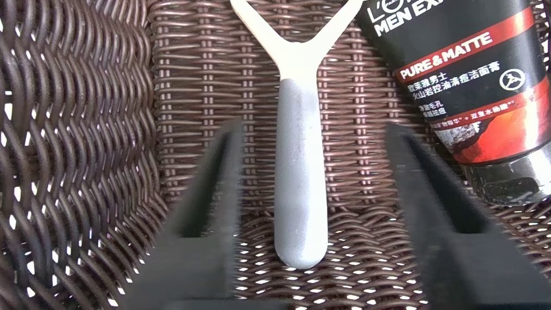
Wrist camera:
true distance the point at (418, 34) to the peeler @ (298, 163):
0.087m.
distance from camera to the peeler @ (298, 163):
0.143m.
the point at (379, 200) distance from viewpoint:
0.196m.
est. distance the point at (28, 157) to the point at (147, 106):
0.071m.
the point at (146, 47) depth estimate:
0.168m.
